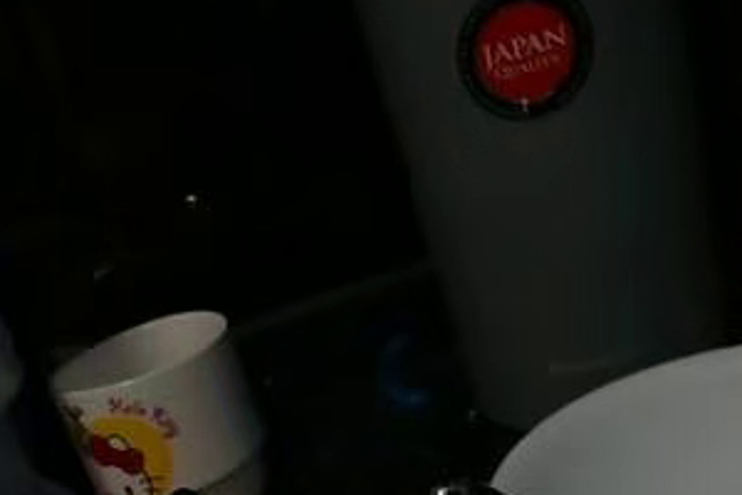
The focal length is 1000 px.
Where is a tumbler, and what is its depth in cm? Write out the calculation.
Location: (552, 95)
Opposite edges: (402, 144), (683, 55)
Apparent span = √((683 - 402)² + (144 - 55)²) = 295 px
Real span ≈ 11.2 cm
Distance from the camera = focal length × real span / apparent span = 1000 × 11.2 / 295 = 38.0 cm
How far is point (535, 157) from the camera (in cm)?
37.9
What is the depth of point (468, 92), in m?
0.380
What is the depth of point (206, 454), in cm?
43.4
